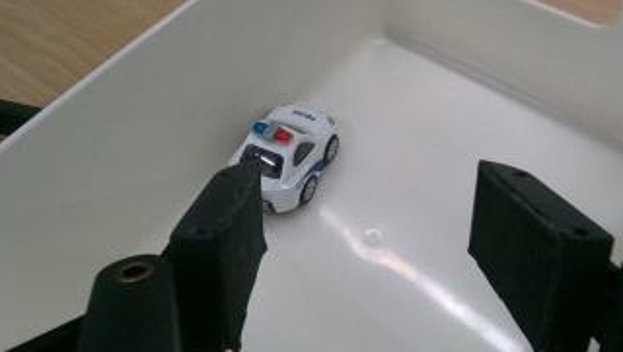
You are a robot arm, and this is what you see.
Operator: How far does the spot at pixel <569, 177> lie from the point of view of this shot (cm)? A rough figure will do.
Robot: 21 cm
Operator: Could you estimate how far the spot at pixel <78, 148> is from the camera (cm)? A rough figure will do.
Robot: 17 cm
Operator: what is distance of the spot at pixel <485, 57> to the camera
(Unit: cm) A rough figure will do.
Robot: 24 cm
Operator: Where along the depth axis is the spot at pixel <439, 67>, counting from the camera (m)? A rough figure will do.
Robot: 0.26 m
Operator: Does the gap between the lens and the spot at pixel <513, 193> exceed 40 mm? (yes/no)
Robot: yes
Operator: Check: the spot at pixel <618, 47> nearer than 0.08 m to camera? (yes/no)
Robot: no
